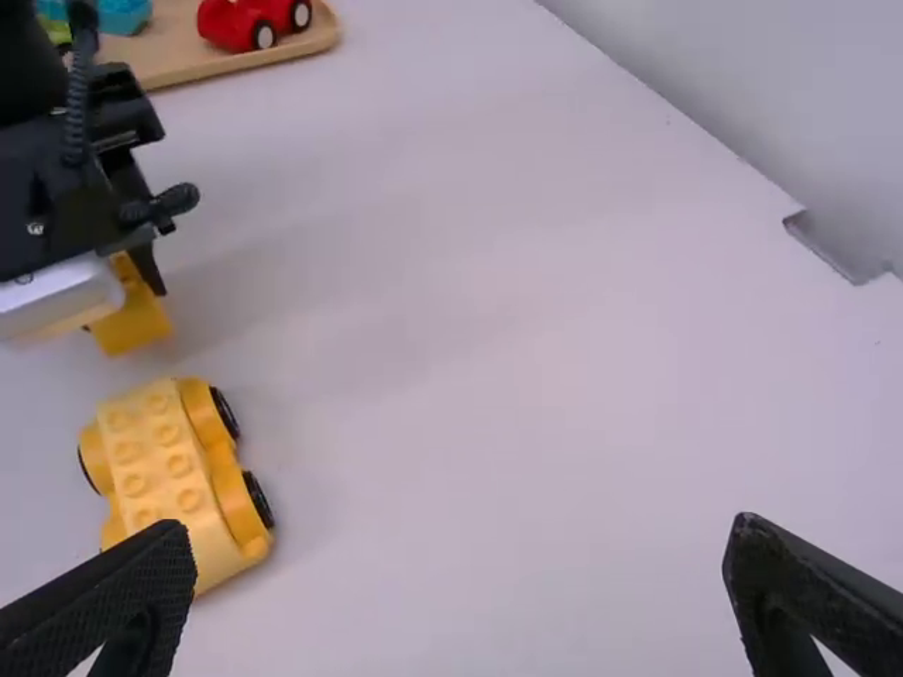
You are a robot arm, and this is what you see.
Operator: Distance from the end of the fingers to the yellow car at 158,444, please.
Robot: 17.4 cm
